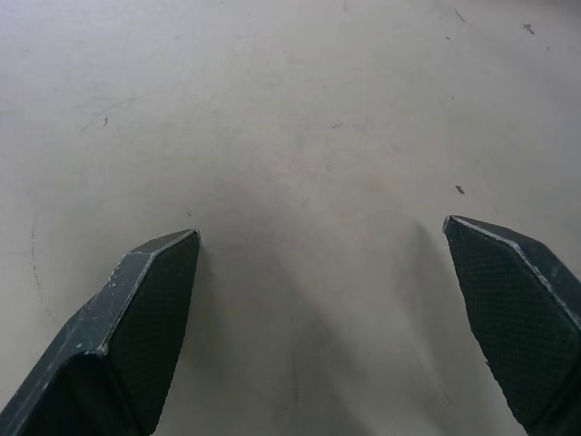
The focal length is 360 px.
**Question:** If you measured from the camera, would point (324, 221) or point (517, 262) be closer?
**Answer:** Point (517, 262).

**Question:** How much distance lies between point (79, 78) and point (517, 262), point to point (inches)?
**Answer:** 5.7 inches.

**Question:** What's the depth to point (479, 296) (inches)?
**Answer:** 3.5 inches.

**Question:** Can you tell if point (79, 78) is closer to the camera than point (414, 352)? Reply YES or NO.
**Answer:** NO.

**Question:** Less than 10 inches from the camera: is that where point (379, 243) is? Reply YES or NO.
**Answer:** YES.

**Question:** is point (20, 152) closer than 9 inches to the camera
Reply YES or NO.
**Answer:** YES.

